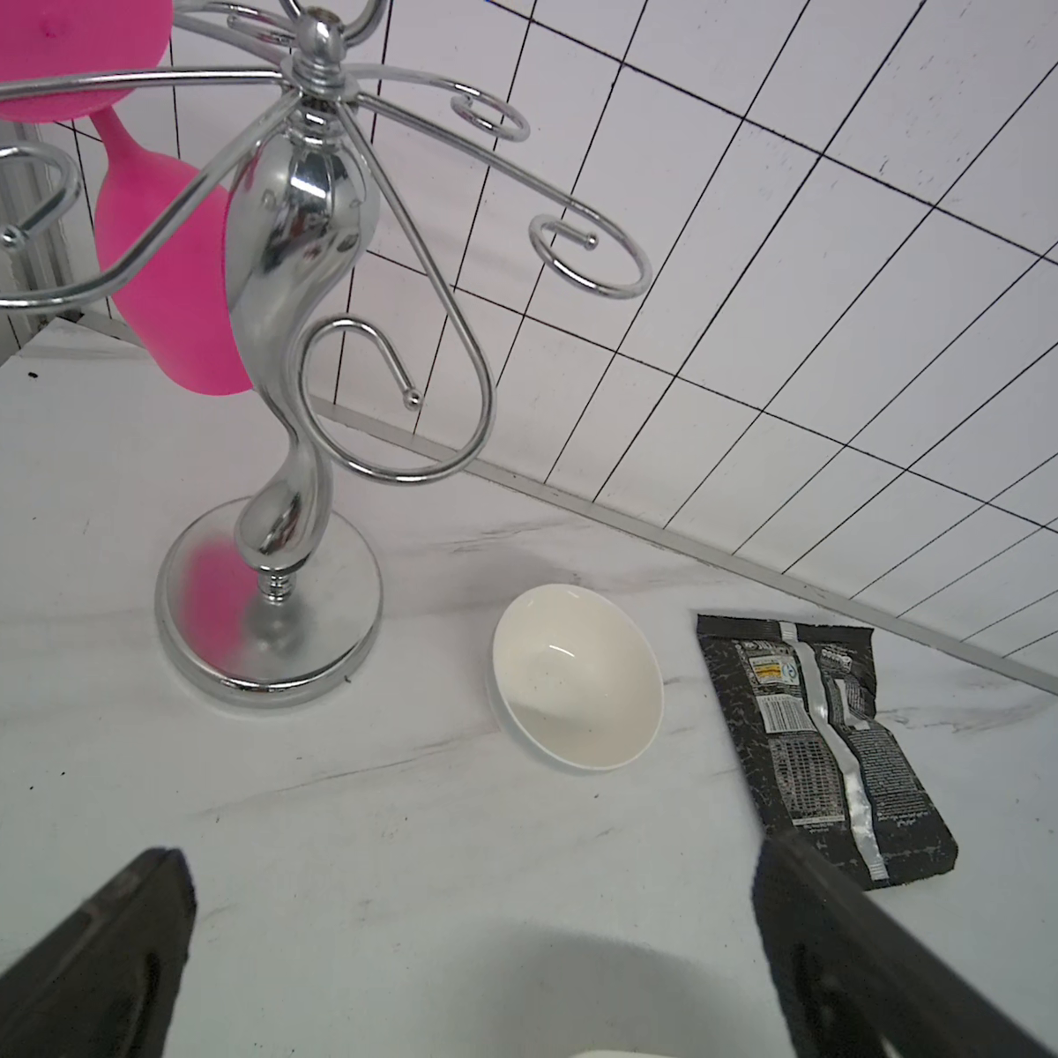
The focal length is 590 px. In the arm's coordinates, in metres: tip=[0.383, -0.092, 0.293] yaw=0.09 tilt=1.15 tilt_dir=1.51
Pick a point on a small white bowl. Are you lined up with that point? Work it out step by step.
Small white bowl: pixel (579, 678)
Where the gripper would land if it went straight down: (293, 970)
Error right in the picture ≈ 0.172 m
Error up in the picture ≈ 0.162 m
Picture right, in the arm's axes = (cos(yaw), sin(yaw)) = (cos(0.09), sin(0.09)) = (0.996, 0.090)
Picture up, in the arm's axes = (-sin(yaw), cos(yaw)) = (-0.090, 0.996)
Move = error right × picture right + error up × picture up = 0.172 × (0.996, 0.090) + 0.162 × (-0.090, 0.996) = (0.157, 0.177) m
Goal = tip + move = (0.383, -0.092) + (0.157, 0.177) = (0.540, 0.085) m
Length of the move = √(0.157² + 0.177²) = 0.237 m
Lined up (within 0.02 m)? 0.237 ≥ 0.02, so no
